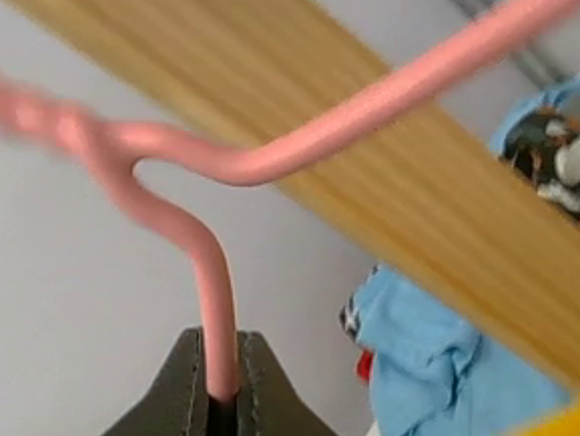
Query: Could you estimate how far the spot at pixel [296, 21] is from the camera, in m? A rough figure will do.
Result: 0.23
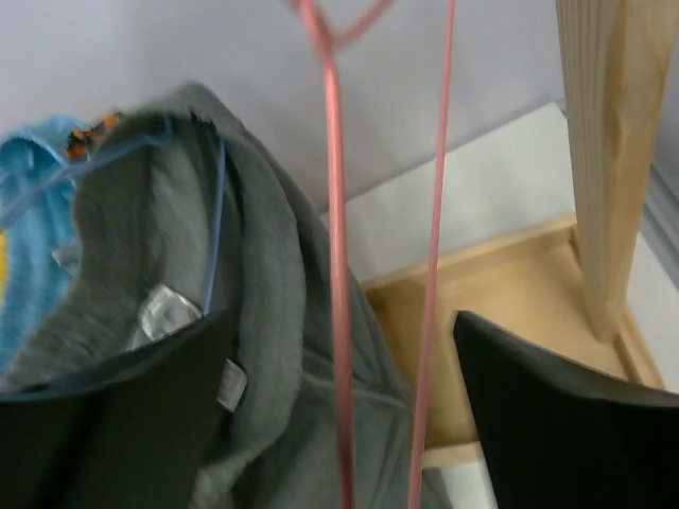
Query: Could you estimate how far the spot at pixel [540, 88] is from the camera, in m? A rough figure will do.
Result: 0.59
